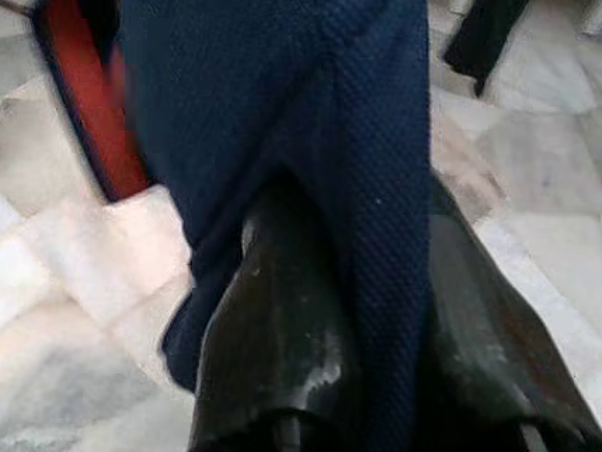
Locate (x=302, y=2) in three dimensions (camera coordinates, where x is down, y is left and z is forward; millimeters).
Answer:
(-24, 0, 60)

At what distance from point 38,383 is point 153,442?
19.7 cm

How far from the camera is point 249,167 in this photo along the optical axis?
0.274 feet

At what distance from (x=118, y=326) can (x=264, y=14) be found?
2.943 feet

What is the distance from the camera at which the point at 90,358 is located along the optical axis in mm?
859

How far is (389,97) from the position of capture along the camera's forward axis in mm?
59

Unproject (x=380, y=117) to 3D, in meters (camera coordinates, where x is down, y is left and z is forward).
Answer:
(-0.011, -0.008, 0.059)

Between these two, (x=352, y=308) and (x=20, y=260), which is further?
(x=20, y=260)

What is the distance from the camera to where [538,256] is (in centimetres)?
111.0

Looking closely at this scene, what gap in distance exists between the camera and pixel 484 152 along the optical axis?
125.6 cm

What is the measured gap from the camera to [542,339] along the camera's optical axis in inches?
2.53

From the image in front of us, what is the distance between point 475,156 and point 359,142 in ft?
4.095

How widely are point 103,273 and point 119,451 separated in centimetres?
29.3

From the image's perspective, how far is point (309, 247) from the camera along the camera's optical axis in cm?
6.4

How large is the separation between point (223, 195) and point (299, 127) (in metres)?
0.032

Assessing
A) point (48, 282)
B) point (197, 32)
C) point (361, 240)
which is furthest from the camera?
point (48, 282)

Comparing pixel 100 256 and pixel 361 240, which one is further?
pixel 100 256

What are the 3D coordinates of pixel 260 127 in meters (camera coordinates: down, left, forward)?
(-0.013, 0.005, 0.073)

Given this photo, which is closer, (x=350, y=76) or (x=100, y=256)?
(x=350, y=76)

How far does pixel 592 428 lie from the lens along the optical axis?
70 mm

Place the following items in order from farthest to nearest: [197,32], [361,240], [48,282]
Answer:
1. [48,282]
2. [197,32]
3. [361,240]

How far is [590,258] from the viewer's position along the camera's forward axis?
1.126m
